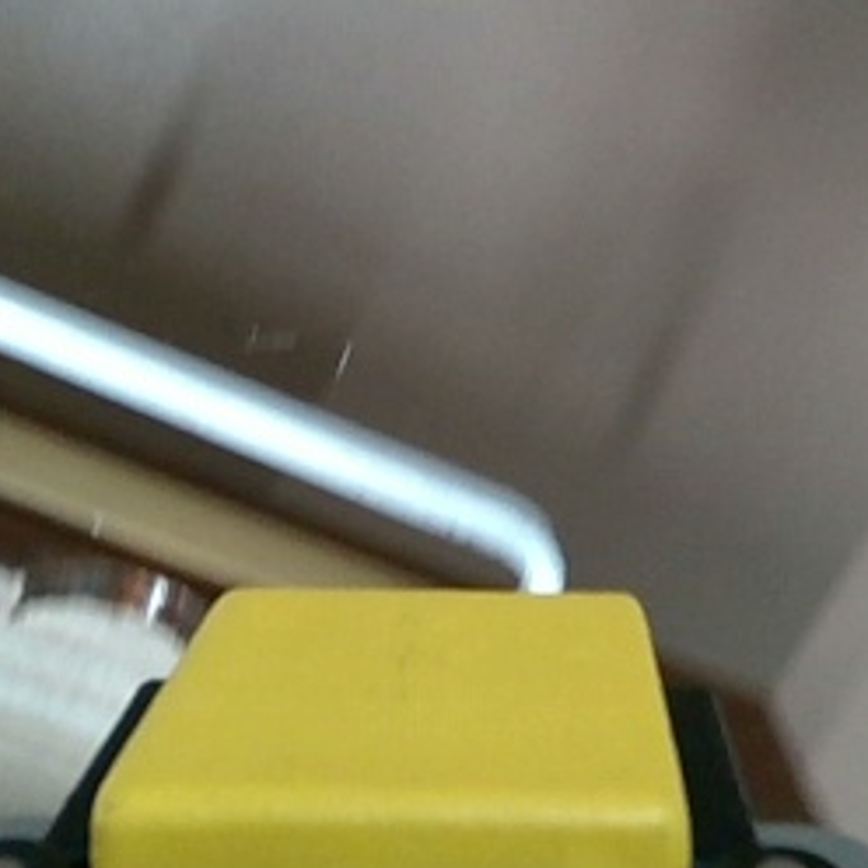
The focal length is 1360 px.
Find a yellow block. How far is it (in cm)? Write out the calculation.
Pixel: (393, 841)
Endpoints: (92, 847), (687, 847)
Size in pixels = 687 − 92 = 595 px
Real size ≈ 5.0 cm
Depth = focal length × real size / size in pixels = 1360 × 5.0 / 595 = 11.4 cm
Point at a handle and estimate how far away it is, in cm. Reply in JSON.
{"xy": [89, 351], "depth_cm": 27.5}
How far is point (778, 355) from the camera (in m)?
0.45
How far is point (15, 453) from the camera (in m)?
0.28
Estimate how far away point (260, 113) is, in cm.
41.7
